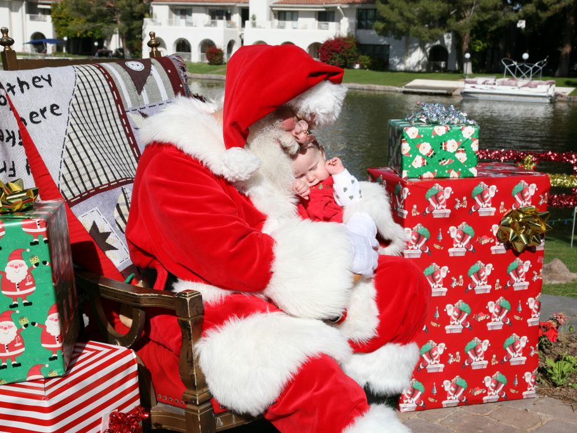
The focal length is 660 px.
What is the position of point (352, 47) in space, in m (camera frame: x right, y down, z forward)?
(3.66, -9.62, 37.40)

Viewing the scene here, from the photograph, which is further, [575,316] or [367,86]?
[367,86]

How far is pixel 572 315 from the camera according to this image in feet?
12.1

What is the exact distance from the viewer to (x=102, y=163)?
2.87 m

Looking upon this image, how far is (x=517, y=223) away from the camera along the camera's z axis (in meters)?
2.86

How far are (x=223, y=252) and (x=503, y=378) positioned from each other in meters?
1.69

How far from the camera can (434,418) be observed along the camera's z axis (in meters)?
2.95

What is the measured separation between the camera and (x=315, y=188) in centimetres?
265

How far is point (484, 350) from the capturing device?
9.95ft

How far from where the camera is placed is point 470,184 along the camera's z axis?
111 inches

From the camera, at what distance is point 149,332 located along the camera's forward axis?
231 cm

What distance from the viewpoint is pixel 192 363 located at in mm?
2116

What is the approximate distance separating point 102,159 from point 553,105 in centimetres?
2443

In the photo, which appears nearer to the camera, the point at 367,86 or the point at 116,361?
the point at 116,361

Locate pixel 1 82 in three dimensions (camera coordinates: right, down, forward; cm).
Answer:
(-115, -54, 265)

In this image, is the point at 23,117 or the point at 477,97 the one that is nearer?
the point at 23,117

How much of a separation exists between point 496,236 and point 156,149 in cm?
156

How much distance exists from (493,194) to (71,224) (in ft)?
5.79

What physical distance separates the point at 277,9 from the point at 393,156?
41.1 m

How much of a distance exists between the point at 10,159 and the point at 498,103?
2405 cm

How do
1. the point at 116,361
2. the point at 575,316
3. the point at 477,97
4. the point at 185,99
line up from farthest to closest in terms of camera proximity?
the point at 477,97 > the point at 575,316 > the point at 185,99 > the point at 116,361

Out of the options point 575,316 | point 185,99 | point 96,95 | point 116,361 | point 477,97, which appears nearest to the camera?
point 116,361

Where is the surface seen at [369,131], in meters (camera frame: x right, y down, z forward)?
(1.99, -2.08, 16.06)
